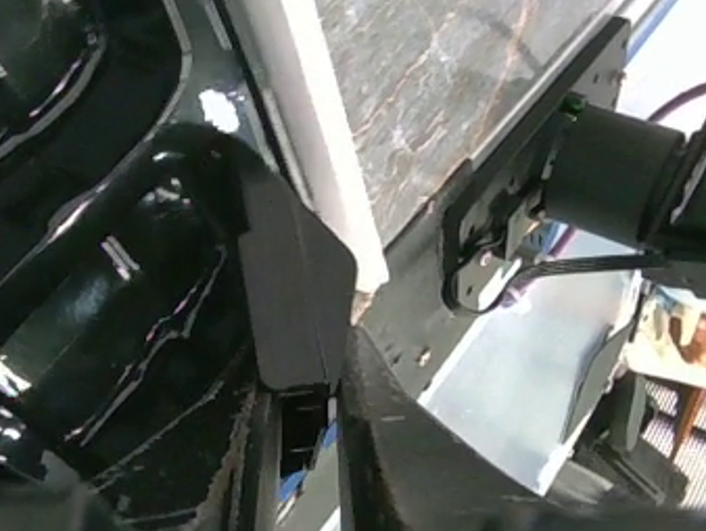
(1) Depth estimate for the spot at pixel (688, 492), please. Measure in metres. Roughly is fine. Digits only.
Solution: 3.65
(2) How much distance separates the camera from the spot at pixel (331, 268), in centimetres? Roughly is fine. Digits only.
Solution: 12
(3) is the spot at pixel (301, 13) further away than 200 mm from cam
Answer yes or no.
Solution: No.
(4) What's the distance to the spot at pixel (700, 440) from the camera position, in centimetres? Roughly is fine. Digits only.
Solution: 358
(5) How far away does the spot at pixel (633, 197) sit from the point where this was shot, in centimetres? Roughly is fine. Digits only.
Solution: 39
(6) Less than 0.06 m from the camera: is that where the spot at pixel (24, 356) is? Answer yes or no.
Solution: No.
